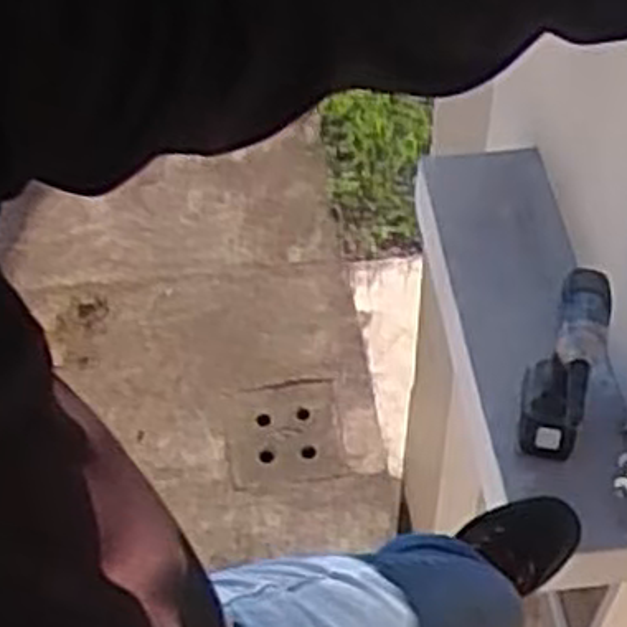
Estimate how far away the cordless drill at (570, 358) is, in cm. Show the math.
Edge pixels: (594, 269), (535, 457)
Physical size ≈ 24.8 cm
Size in the image = √((594 - 535)² + (457 - 269)²) = 197 px
Focal length ≈ 1180 px
Depth = focal length × physical size / size in the image = 1180 × 24.8 / 197 = 148.5 cm
